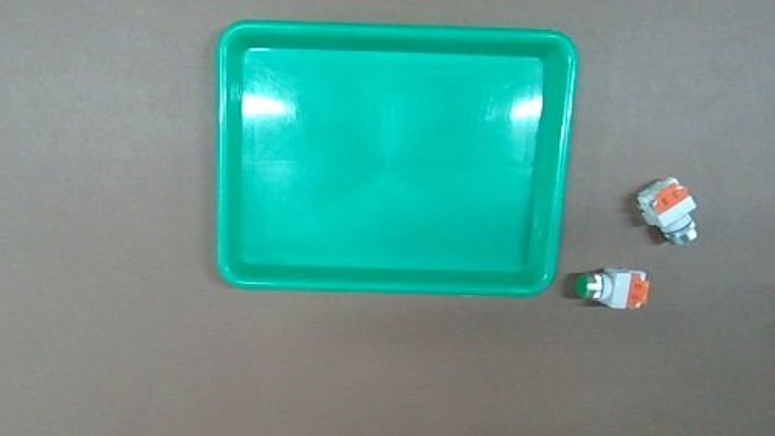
Input: If a robot planned a grasp for the green tray at (397, 159) assuming it was the size of the white-grey buttons at (611, 289), would it underestimate or overestimate the object's width?
[a] overestimate
[b] underestimate
Output: [b]
Input: If a label said the white-grey buttons at (611, 289) is shorter than the green tray at (397, 159), would the label be inaccurate?
[a] no
[b] yes
Output: [a]
